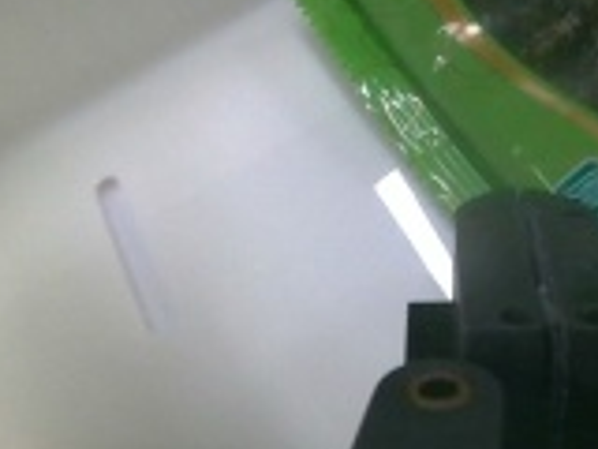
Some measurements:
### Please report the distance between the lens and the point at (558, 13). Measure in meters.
0.093 meters

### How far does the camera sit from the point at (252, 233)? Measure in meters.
0.136 meters

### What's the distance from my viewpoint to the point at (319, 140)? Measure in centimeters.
14.0 centimeters

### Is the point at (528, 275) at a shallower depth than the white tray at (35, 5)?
yes

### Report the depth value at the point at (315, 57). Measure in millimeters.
150 millimeters

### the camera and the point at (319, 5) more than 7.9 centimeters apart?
yes

